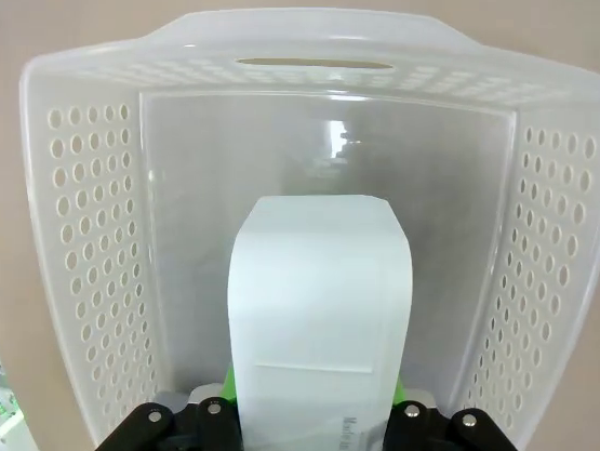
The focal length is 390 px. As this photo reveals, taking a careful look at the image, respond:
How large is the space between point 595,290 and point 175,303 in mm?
235

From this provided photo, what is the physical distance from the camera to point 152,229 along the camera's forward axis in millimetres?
208

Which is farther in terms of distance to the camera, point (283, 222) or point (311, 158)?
point (311, 158)

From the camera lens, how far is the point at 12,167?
0.228 m

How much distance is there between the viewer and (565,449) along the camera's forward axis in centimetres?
19.5

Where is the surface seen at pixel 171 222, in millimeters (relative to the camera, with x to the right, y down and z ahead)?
(-70, -2, 208)

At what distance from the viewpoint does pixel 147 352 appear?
0.205 metres

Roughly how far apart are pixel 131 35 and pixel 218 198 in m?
0.103

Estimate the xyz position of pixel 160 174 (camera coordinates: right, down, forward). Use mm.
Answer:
(-74, -28, 200)

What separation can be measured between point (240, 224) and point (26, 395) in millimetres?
304

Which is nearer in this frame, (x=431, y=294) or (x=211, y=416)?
(x=211, y=416)

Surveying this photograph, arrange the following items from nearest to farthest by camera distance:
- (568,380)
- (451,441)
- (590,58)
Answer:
(451,441)
(590,58)
(568,380)

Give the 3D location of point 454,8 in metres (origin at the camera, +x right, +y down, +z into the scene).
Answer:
(0.069, -0.096, 0.147)

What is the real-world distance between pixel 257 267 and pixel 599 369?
0.222 m

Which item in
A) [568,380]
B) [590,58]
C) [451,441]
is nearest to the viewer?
[451,441]

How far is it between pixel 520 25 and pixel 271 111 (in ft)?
0.407

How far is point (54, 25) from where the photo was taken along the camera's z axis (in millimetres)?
190

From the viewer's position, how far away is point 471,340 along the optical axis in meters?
0.189

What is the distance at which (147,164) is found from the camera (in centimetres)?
19.9

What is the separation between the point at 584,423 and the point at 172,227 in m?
0.289

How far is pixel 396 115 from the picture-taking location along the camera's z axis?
168 mm

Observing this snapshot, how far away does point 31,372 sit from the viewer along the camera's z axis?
28.0 centimetres
